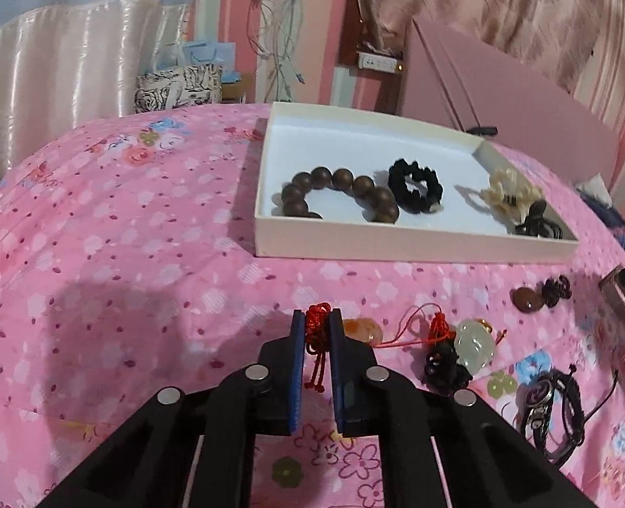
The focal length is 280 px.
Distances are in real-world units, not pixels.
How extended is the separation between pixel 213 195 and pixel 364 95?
98.6 cm

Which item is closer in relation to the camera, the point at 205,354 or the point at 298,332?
the point at 298,332

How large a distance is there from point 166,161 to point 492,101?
122.2cm

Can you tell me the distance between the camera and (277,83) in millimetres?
901

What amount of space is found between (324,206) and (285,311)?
0.10 meters

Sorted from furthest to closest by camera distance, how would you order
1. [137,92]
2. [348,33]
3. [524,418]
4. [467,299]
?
[348,33] > [137,92] > [467,299] > [524,418]

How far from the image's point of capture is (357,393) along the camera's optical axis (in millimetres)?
73

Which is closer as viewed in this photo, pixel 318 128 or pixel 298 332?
pixel 298 332

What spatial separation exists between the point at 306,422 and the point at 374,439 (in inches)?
1.28

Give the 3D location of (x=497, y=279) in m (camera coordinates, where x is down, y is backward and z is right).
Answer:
(0.021, -0.194, 0.149)

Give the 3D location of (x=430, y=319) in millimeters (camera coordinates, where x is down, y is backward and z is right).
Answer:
(40, -161, 72)

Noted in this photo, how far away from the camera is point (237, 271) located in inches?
6.74

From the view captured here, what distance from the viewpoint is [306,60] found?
85.6 centimetres

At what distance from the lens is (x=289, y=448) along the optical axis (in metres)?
0.10

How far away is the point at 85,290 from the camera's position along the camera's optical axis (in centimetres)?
13.7

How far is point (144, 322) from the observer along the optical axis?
134 millimetres

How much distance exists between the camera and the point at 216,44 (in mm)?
736

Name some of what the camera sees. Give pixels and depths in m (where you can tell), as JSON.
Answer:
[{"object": "orange pendant", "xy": [364, 330], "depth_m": 0.148}, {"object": "black tie", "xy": [538, 225]}, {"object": "pale jade pendant", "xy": [475, 342], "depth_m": 0.132}, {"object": "open white box", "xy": [408, 243], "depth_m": 0.180}, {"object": "brown stone", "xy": [530, 299], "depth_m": 0.174}, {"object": "black scrunchie", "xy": [415, 185]}]
